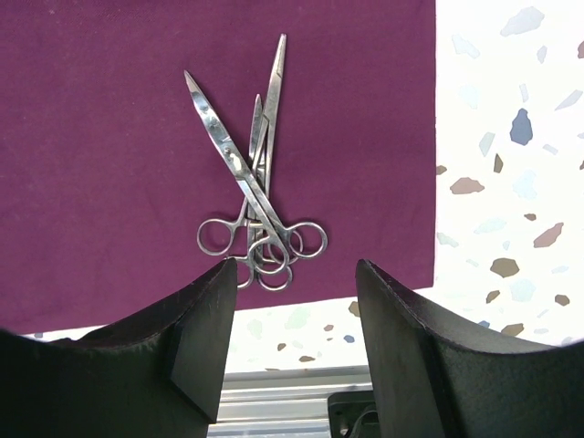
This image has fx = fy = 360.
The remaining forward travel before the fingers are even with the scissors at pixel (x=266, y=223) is 68 mm.
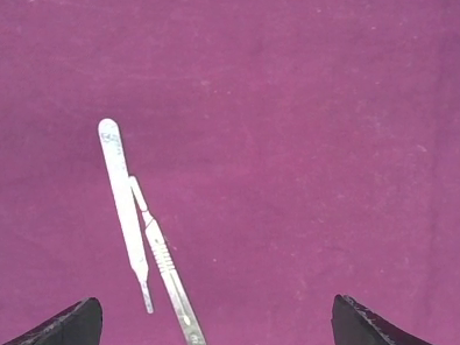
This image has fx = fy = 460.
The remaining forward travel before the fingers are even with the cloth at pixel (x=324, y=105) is 151 mm.
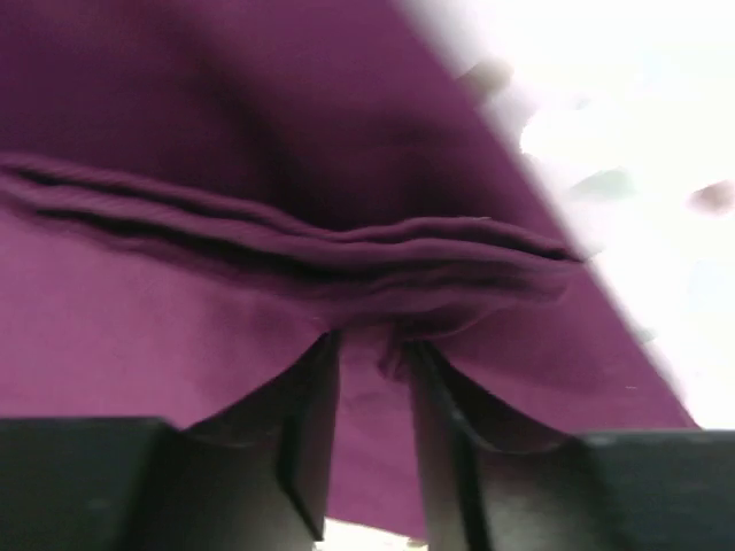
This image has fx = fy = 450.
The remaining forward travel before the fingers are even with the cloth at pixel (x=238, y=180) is 14 mm.
